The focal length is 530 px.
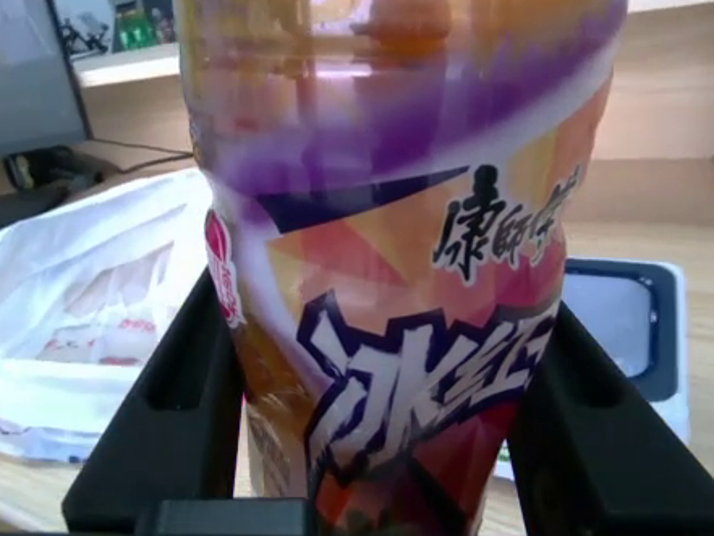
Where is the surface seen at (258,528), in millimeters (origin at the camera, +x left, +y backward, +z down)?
(11, -59, 30)

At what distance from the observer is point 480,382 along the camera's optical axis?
78mm

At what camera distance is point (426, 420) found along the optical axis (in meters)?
0.077

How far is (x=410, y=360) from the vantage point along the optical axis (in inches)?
2.82

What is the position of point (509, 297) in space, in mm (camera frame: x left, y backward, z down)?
(-20, -71, 4)

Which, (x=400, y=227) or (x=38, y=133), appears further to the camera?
(x=38, y=133)

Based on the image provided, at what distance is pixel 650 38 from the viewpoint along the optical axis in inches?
18.99

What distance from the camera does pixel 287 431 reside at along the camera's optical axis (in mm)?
85

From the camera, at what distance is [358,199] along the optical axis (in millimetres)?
61

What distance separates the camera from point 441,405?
77 mm

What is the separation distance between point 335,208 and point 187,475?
40 mm

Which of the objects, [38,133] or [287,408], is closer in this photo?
[287,408]

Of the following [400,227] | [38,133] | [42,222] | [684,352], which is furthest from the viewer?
[38,133]

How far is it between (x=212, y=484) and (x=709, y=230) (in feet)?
1.524

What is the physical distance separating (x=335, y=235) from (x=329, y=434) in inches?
1.30

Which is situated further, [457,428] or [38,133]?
[38,133]

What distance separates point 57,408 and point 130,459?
1.038ft

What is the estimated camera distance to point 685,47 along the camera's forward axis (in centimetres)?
47.9

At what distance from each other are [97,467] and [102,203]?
0.470 meters

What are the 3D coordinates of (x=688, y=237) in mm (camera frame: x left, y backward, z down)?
(-258, -426, -24)

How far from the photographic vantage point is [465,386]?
7.7 cm

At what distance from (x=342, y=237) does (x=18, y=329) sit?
49.3cm

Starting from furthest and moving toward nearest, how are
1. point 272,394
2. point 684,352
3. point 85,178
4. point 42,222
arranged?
point 85,178 > point 42,222 > point 684,352 > point 272,394
